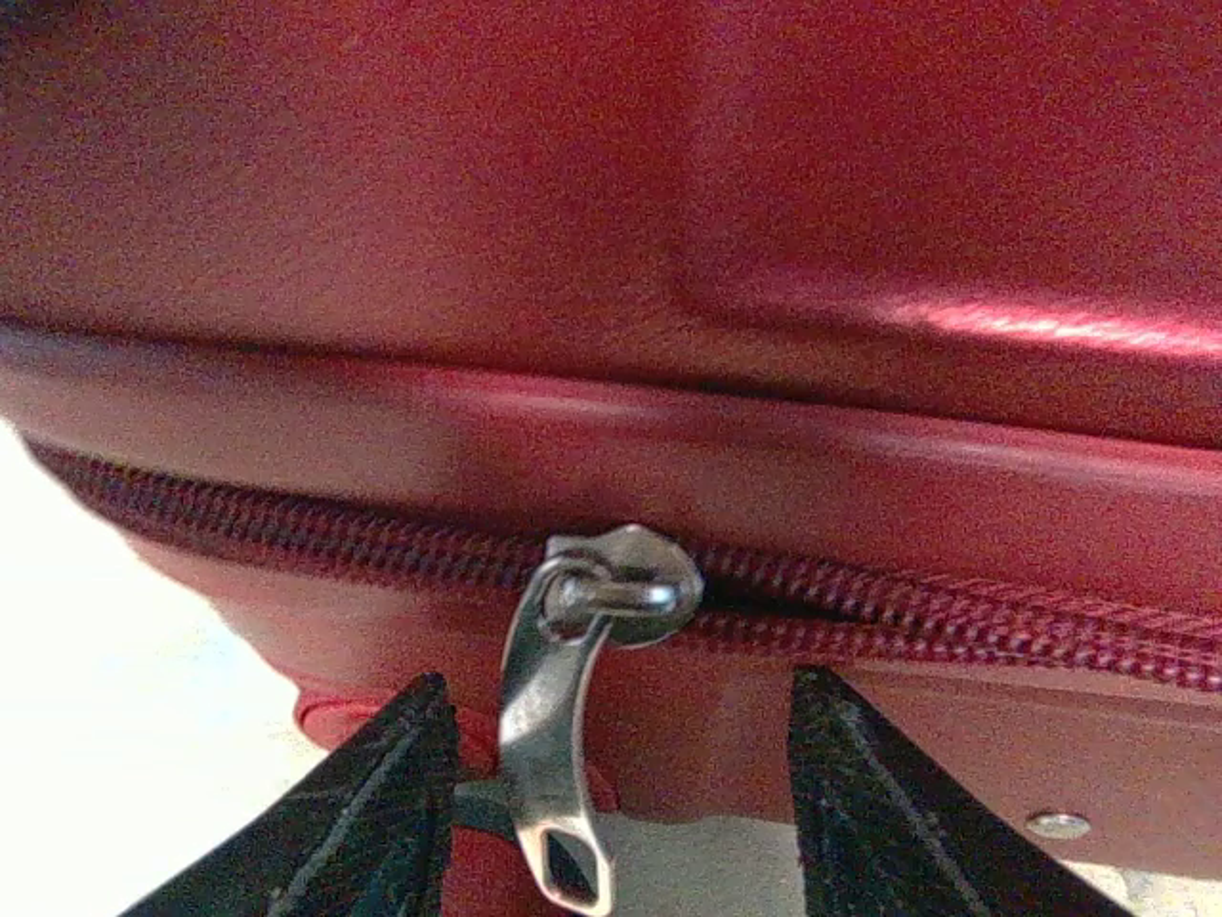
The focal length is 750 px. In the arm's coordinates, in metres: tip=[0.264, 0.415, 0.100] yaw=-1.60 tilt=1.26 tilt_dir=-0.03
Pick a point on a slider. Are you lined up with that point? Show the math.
Slider: at (611, 583)
Spot straight below the gripper: (622, 709)
Error right in the image: about -0.001 m
Error up in the image: about 0.008 m
Image right, in the arm's axes = (cos(yaw), sin(yaw)) = (cos(-1.60), sin(-1.60)) = (-0.029, -1.000)
Image up, in the arm's axes = (-sin(yaw), cos(yaw)) = (1.000, -0.029)
Move = error right * image right + error up * image up = -0.001 * (-0.029, -1.000) + 0.008 * (1.000, -0.029) = (0.008, 0.001) m
New position = tip + move = (0.264, 0.415) + (0.008, 0.001) = (0.272, 0.416) m
Length of the move = sqrt(0.008^2 + 0.001^2) = 0.008 m
Lined up (within 0.02 m)? 0.008 < 0.02, so yes
